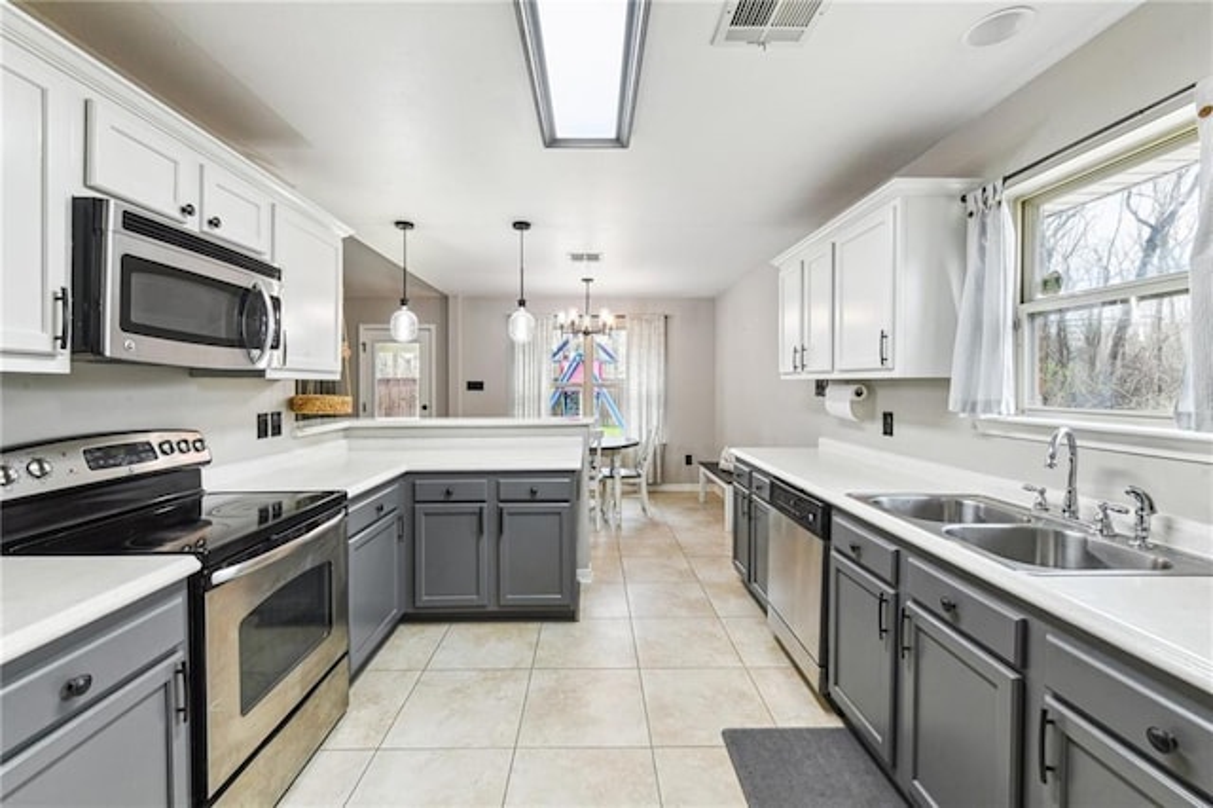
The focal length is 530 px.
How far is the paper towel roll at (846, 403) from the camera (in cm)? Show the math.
Edge pixels: (823, 402), (868, 402)
Real span ≈ 25.4 cm
Apparent span = 868 − 823 = 45 px
Depth = focal length × real span / apparent span = 530 × 25.4 / 45 = 299.2 cm
